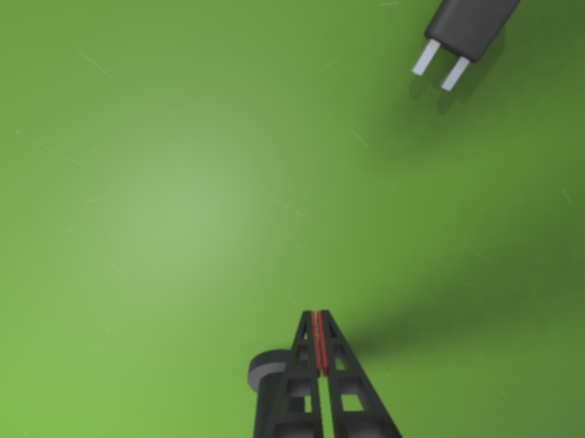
distance from camera to the point at (251, 70)? No need to be exact. Depth: 17 cm.
In this picture, how far from the camera is the plug at (465, 28)? No need to be exact. 14 cm or so.
I'd like to know the distance between the point at (35, 183) and the plug at (465, 28). No need to be exact. Straight line: 32 cm.
Which is further off, the point at (503, 206) or the point at (522, 347)? The point at (522, 347) is further away.
Find the distance between the point at (532, 283) and the camera. No need to be exact. 27 cm.
Find the depth of the point at (35, 183). No need to be exact. Estimated at 21 cm.
Is the point at (413, 265) nearer than 56 cm to the camera or not? (yes/no) yes
From where this photo was taken, how far away is the point at (84, 205)? No need to be exact. 22 cm.
